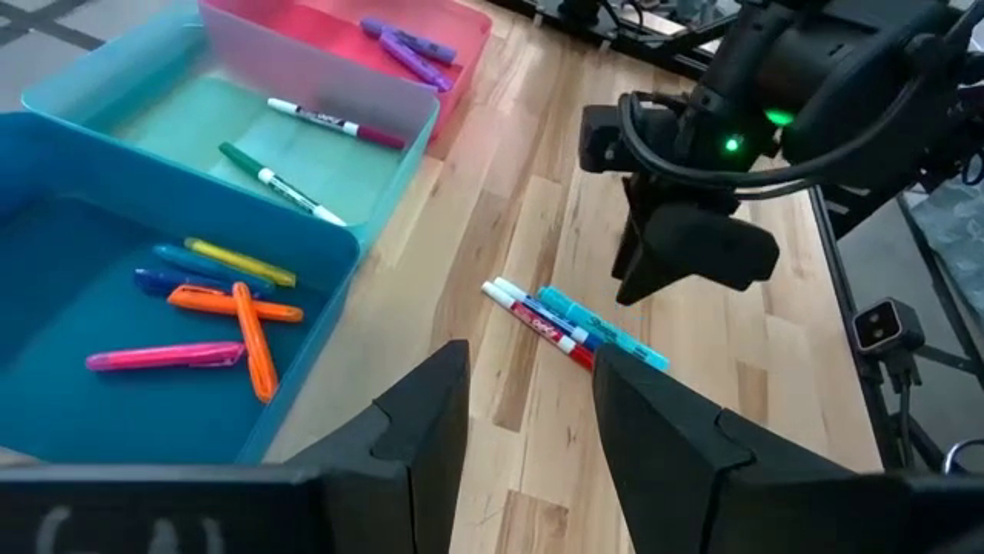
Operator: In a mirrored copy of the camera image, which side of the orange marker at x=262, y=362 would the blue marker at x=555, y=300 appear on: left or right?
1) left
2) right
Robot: 1
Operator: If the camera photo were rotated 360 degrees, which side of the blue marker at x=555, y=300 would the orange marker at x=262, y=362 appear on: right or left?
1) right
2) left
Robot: 2
